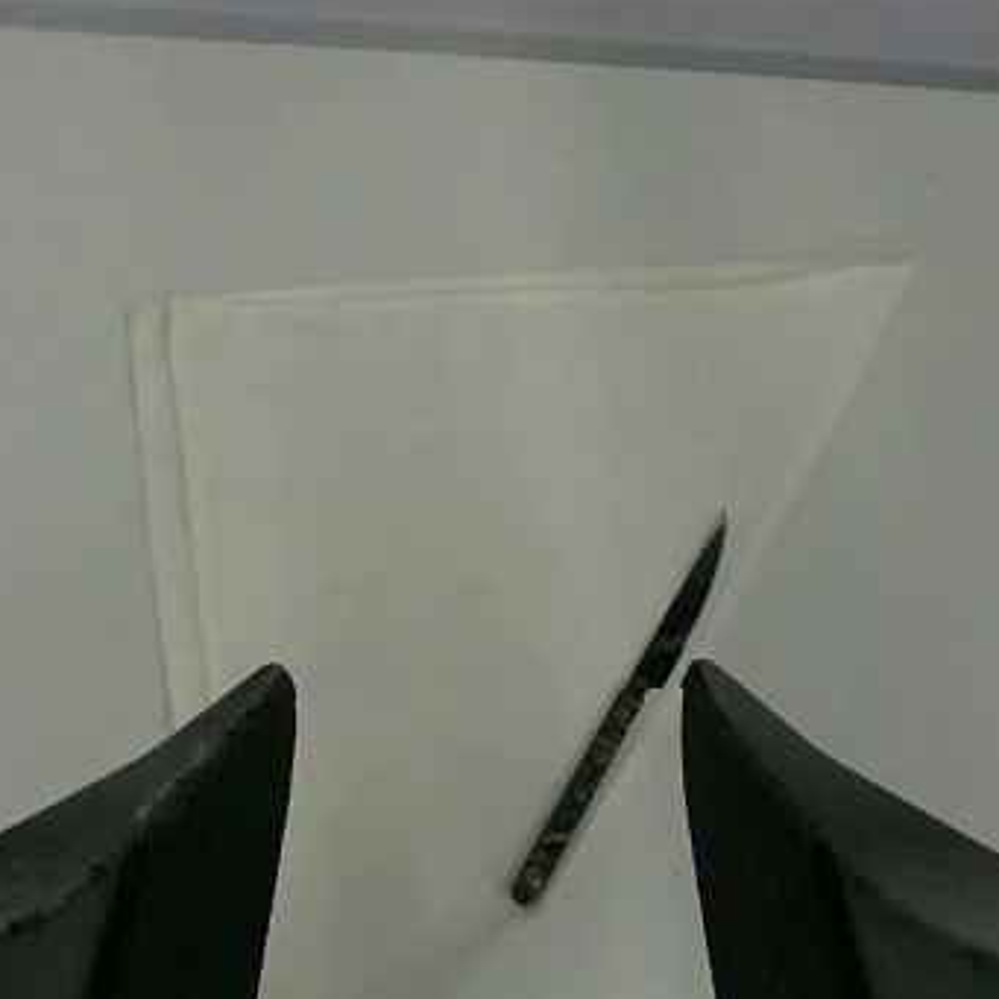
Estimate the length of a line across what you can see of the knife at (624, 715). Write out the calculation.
Actual span ≈ 21.0 cm
Endpoints: (516, 900), (722, 548)
Span in pixels = √((722 - 516)² + (900 - 548)²) = 408 px
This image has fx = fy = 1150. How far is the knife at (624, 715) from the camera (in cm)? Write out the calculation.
Depth = focal length × actual span / span in pixels = 1150 × 21.0 / 408 = 59.2 cm
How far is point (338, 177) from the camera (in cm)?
63.6
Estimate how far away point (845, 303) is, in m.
0.690
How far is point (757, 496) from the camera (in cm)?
63.2
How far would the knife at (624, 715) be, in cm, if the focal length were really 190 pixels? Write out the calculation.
Depth = focal length × actual span / span in pixels = 190 × 21.0 / 408 = 9.8 cm
